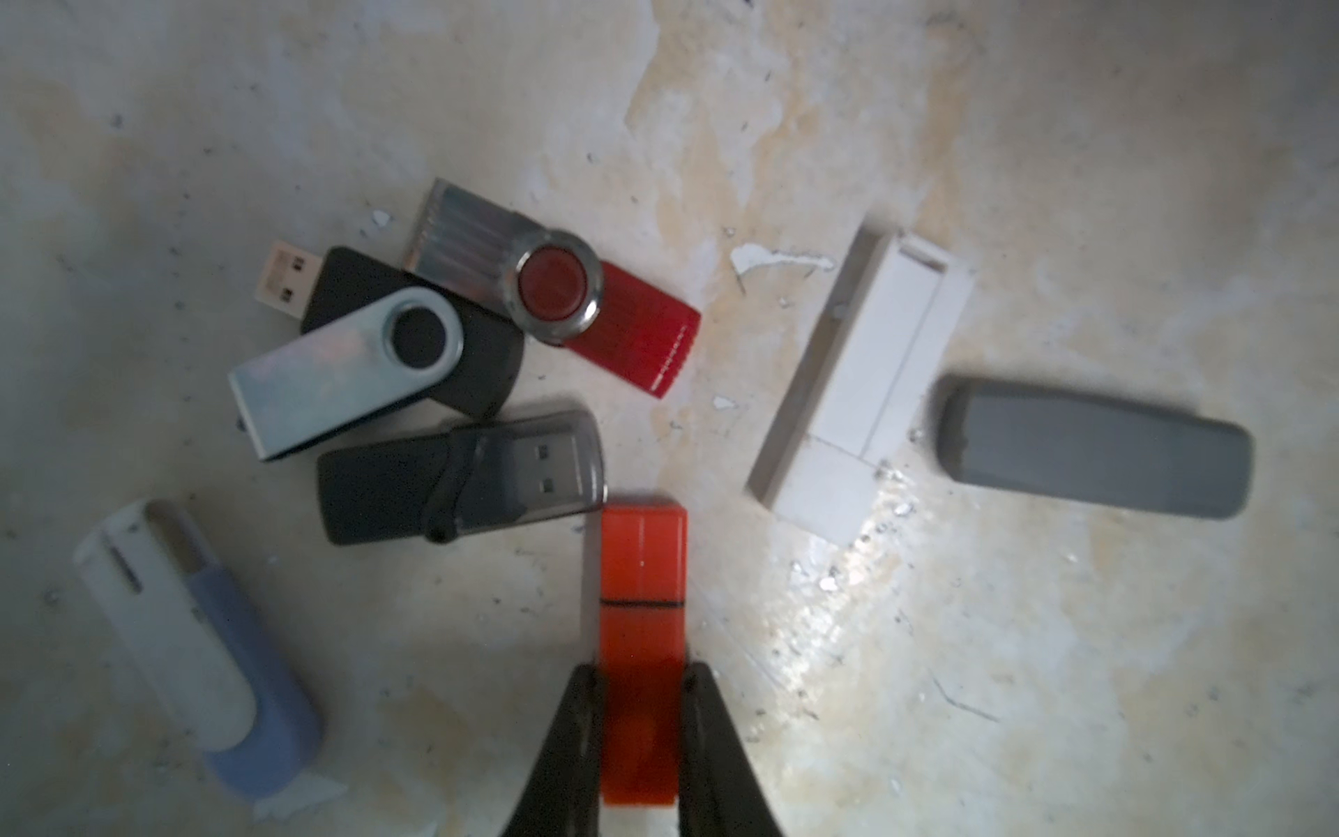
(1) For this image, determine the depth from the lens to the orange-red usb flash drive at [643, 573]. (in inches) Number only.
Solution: 3.4
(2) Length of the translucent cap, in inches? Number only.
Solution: 0.9
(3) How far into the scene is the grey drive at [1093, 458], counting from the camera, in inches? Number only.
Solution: 3.3
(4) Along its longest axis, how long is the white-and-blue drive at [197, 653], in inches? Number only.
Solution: 2.3
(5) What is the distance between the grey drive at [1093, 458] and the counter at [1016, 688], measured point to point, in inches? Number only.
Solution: 1.8
